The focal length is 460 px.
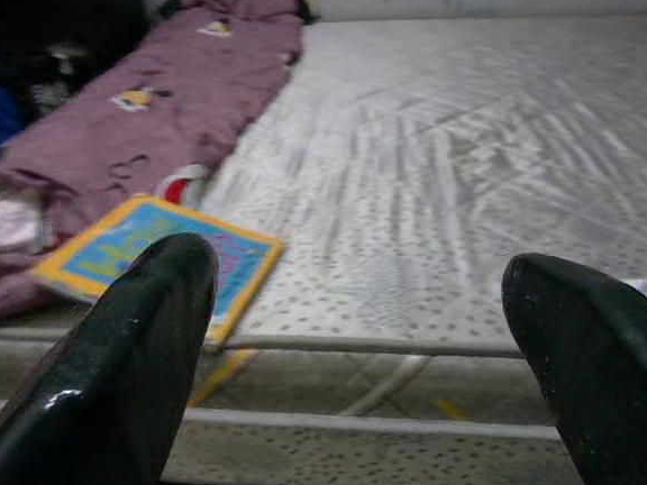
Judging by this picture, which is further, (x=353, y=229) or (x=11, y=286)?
(x=353, y=229)

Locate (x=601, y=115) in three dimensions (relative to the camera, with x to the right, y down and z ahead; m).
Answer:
(0.467, -0.214, 0.753)

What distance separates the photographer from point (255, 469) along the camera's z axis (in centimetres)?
46.1

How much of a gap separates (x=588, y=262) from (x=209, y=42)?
1.023 metres

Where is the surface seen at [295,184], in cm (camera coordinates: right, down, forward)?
(-3.8, -7.8, 62.0)

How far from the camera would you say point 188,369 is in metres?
0.085

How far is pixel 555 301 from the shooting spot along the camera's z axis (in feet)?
0.262

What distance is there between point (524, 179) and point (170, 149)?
482mm

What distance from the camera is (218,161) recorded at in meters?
0.669

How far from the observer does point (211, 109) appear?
2.613 feet

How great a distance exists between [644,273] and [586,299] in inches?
17.94

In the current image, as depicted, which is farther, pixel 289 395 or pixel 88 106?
pixel 88 106

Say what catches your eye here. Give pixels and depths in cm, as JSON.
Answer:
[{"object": "book", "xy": [124, 238], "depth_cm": 47.1}]

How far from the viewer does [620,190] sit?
22.04 inches

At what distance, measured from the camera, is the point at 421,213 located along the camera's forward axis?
21.39 inches

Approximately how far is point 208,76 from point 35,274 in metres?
0.661

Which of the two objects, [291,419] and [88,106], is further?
[88,106]

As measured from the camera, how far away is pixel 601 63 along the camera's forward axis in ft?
3.211
